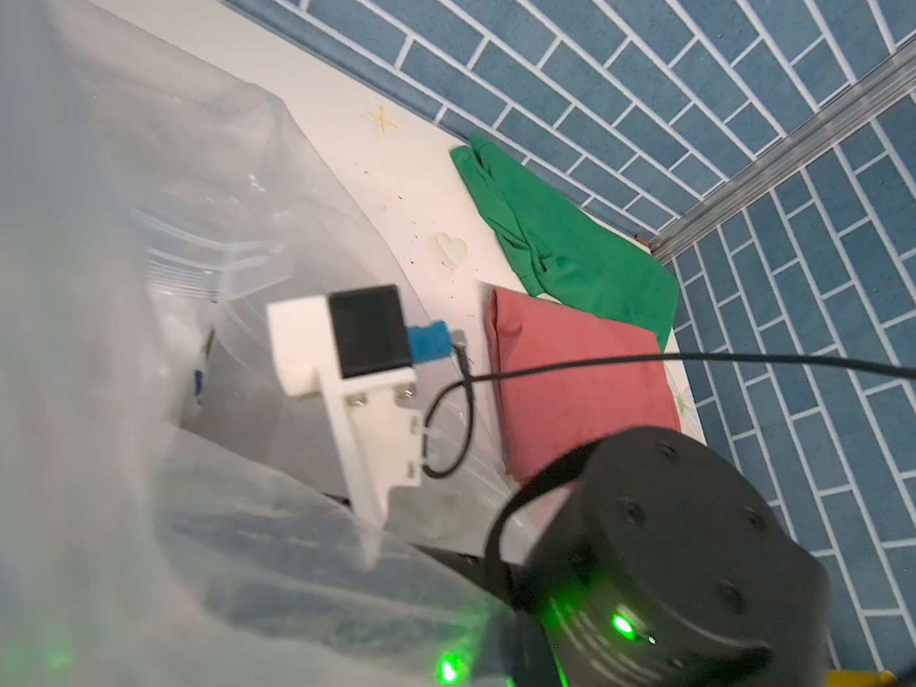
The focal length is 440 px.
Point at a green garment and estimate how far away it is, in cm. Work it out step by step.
Location: (571, 259)
Endpoints: (466, 186), (669, 332)
Apparent size = sqrt((669 - 466)^2 + (332 - 186)^2) = 250 px
Physical size: about 30.5 cm
Depth = focal length * physical size / apparent size = 440 * 30.5 / 250 = 53.7 cm
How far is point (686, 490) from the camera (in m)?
0.112
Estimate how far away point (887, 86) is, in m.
0.502
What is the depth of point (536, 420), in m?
0.379
